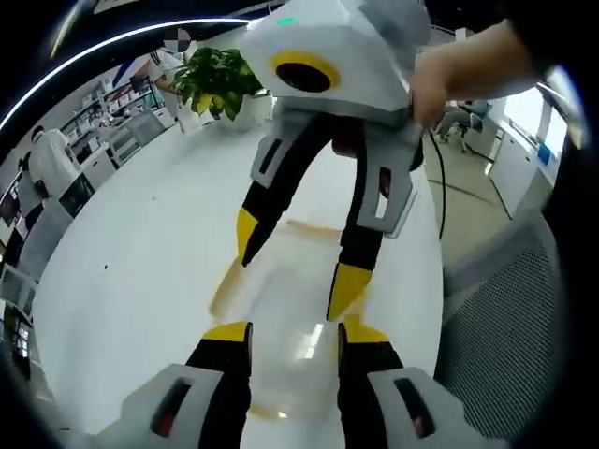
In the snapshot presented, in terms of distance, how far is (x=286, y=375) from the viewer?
0.171 meters

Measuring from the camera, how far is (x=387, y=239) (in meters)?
0.272

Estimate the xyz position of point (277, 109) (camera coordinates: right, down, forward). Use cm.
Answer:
(-1.3, -8.1, 11.4)

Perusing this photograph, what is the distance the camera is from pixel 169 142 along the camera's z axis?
0.663 metres

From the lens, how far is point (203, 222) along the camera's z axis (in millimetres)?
326

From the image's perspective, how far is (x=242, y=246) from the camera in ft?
0.484

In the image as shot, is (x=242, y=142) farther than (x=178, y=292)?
Yes

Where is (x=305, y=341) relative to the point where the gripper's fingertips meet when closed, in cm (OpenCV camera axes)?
(1.3, 7.1, 7.1)

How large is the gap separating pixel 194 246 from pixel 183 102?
1.713 ft

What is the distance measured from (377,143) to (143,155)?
0.961 metres

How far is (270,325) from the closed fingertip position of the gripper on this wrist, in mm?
107

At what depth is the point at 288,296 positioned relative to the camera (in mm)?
232

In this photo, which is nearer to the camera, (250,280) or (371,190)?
(371,190)

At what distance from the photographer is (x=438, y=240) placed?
26.1cm

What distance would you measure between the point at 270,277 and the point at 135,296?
239 millimetres

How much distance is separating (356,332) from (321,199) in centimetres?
26.9

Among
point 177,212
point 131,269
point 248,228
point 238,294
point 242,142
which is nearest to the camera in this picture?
point 248,228

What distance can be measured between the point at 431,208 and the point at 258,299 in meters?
0.335

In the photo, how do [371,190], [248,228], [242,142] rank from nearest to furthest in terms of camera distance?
[371,190] → [248,228] → [242,142]

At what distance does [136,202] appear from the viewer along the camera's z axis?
0.404 meters

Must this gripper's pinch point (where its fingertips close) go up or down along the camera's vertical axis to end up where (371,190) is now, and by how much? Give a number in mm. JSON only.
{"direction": "up", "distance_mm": 72}

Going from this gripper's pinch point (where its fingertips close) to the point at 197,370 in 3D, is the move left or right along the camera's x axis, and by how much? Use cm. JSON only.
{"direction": "left", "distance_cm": 3.3}

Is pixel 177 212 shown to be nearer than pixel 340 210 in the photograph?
No

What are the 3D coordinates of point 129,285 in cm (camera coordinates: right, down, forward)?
(-29.4, 9.5, 24.8)

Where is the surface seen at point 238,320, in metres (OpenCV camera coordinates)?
(-0.070, 0.106, 0.214)

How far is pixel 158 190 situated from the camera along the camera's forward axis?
0.421 metres

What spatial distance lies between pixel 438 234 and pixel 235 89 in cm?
60.7
